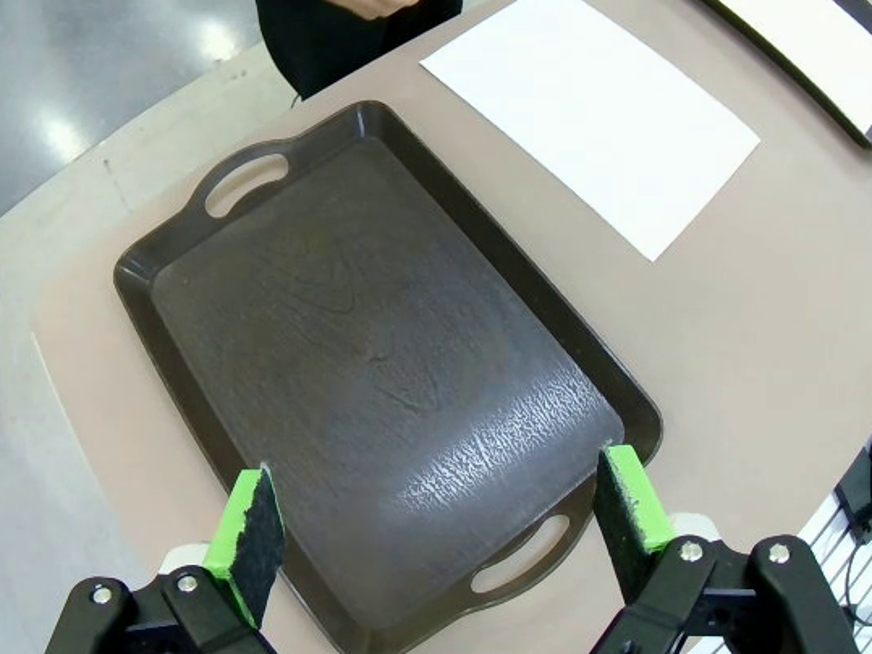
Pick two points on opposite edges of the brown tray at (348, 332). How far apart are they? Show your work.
Physical size ≈ 25.8 cm
Edges: (265, 462), (523, 256)
Size in pixels = √((523 − 265)² + (462 − 256)²) = 330 px
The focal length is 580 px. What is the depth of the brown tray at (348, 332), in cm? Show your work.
Depth = focal length × physical size ÷ size in pixels = 580 × 25.8 ÷ 330 = 45.3 cm
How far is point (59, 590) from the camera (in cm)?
119.5
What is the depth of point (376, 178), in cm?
51.1
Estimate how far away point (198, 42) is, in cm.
183.9
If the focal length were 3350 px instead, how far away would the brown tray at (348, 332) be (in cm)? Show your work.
Depth = focal length × physical size ÷ size in pixels = 3350 × 25.8 ÷ 330 = 261.9 cm
